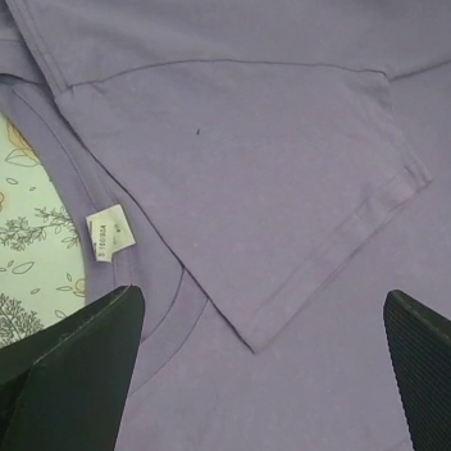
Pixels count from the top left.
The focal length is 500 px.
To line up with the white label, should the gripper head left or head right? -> left
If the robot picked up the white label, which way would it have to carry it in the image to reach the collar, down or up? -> down
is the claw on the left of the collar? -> no
